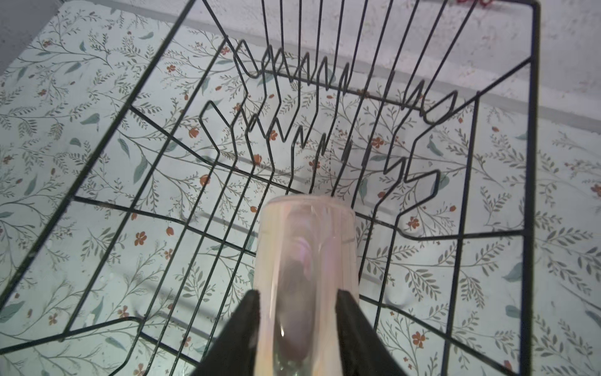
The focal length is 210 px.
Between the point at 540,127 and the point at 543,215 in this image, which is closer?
the point at 543,215

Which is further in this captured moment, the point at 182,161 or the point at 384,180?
the point at 182,161

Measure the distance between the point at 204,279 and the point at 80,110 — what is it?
333 mm

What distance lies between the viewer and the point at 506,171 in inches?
10.40

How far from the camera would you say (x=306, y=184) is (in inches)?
10.78

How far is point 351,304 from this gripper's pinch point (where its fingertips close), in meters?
0.026

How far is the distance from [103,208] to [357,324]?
0.358 meters

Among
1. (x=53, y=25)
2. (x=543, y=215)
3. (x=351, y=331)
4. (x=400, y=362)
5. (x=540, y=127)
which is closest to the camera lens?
(x=351, y=331)

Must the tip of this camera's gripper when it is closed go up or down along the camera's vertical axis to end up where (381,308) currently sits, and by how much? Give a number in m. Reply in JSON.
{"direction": "down", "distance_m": 0.079}

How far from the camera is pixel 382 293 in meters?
0.233

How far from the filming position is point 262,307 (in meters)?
0.100

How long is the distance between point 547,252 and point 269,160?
0.340 m

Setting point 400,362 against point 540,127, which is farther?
point 540,127

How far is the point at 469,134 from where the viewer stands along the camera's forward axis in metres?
0.281

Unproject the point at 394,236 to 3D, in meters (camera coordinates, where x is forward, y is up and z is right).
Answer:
(0.249, -0.059, 0.114)

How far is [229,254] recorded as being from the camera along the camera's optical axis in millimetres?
256

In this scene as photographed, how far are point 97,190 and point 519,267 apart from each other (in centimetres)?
53.7

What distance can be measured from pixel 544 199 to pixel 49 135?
2.282 feet

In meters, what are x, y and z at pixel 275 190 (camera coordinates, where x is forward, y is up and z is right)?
(0.274, -0.009, -0.030)

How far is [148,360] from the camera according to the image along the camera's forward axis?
231 mm

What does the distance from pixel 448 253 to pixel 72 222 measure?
1.575 ft

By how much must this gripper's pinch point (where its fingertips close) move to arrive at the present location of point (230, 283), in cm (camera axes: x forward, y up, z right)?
(15.1, -6.0, -7.9)

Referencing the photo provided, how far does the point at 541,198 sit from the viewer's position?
0.829 ft

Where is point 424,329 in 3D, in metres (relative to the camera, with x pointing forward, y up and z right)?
(0.222, -0.145, 0.134)

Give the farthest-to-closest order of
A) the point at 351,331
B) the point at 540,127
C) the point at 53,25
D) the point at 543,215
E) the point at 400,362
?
the point at 53,25, the point at 540,127, the point at 543,215, the point at 400,362, the point at 351,331

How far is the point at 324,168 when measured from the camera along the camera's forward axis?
279mm

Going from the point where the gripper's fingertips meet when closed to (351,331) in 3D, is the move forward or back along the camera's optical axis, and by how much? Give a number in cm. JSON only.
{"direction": "back", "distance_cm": 2.4}
